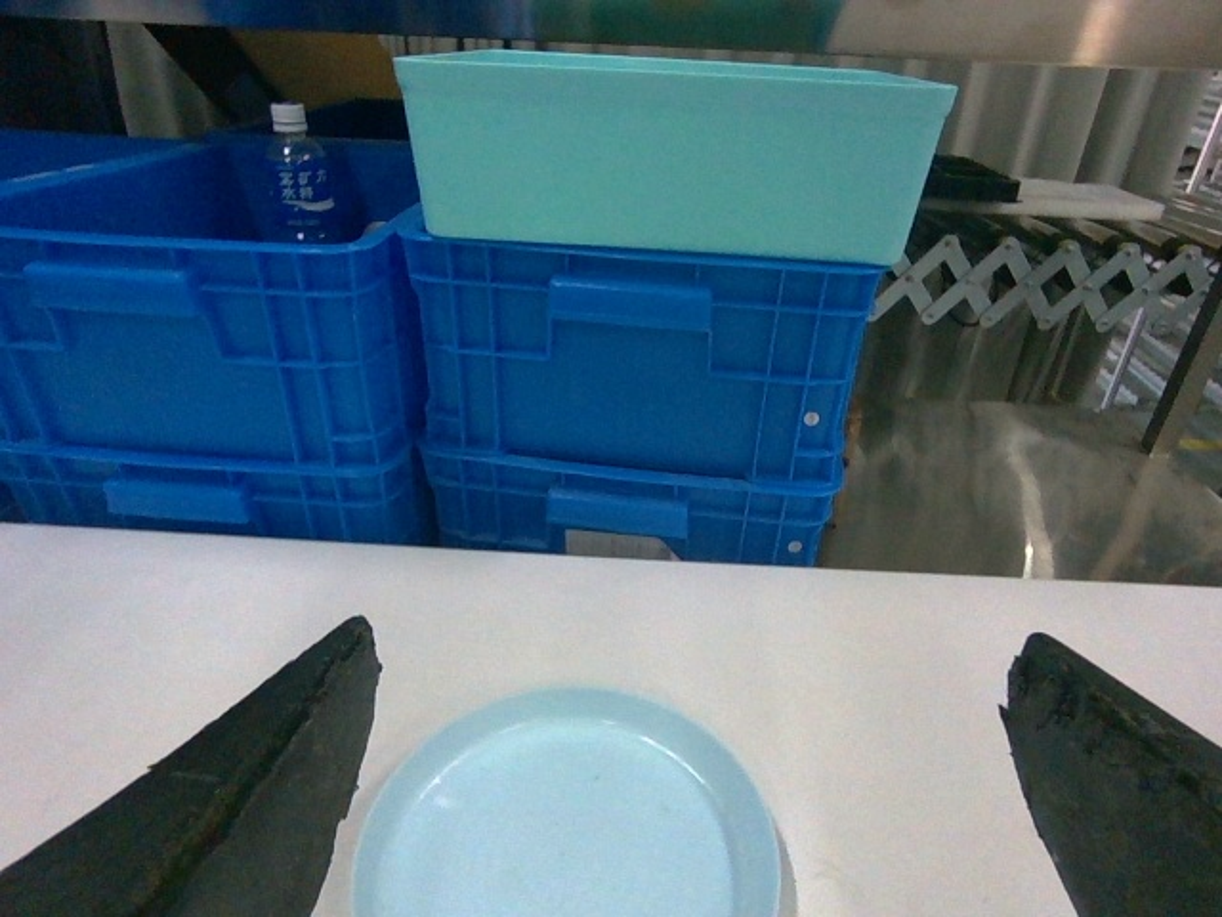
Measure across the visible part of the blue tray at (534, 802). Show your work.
Physical size: about 18.5 cm
Edges: (373, 802), (762, 802)
Apparent size = 762 - 373 = 389 px
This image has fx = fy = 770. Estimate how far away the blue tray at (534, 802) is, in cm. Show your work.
Distance from the camera = focal length * physical size / apparent size = 770 * 18.5 / 389 = 36.6 cm
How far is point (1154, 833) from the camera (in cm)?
7.6
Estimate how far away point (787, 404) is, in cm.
52.5
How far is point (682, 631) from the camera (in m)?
0.488
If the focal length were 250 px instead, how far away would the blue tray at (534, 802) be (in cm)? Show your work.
Distance from the camera = focal length * physical size / apparent size = 250 * 18.5 / 389 = 11.9 cm
